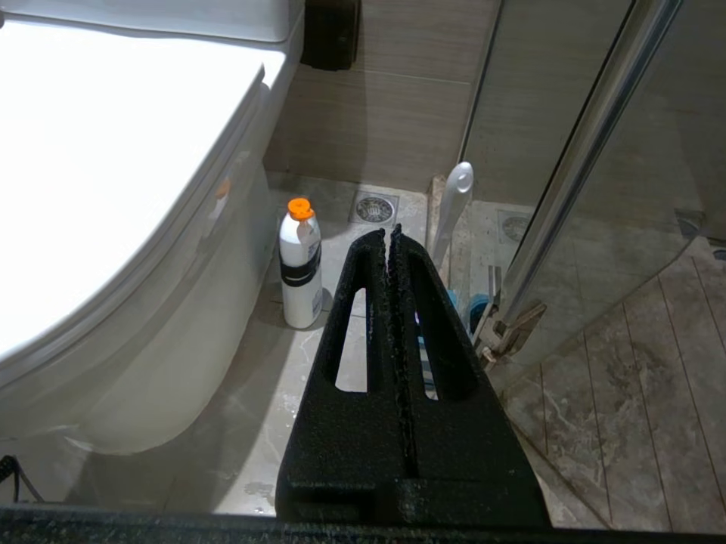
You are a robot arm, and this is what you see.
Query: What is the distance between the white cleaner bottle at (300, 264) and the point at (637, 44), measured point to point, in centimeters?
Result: approx 49.7 centimetres
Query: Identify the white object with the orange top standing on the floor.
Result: A plastic bottle
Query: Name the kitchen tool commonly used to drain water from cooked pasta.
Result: A colander
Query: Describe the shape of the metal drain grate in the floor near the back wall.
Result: The drain grate is round.
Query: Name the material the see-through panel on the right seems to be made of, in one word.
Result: Glass
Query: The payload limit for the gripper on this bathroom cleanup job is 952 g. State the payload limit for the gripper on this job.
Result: 952 g
